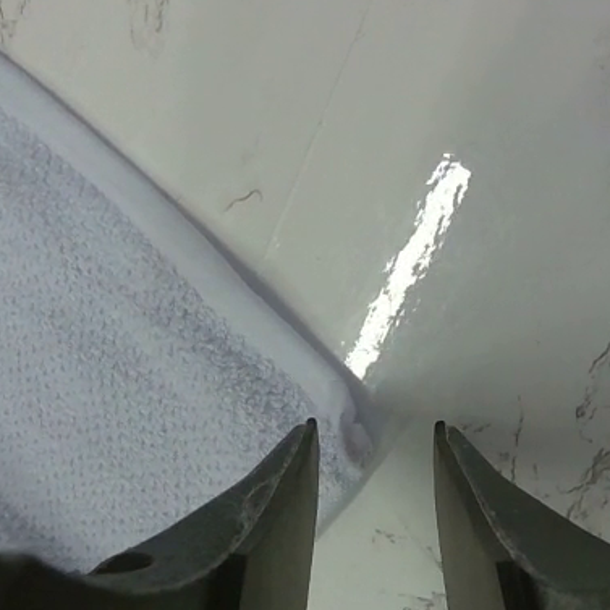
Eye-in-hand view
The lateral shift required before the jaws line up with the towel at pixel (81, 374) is 0.095 m left.
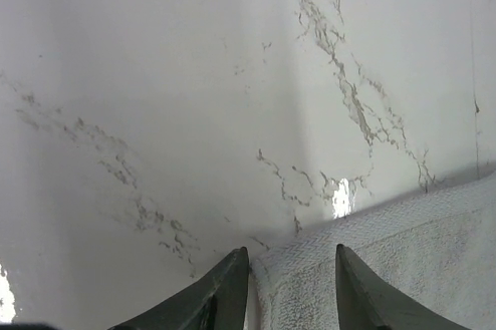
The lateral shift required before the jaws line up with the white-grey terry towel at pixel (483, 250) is 0.112 m right.
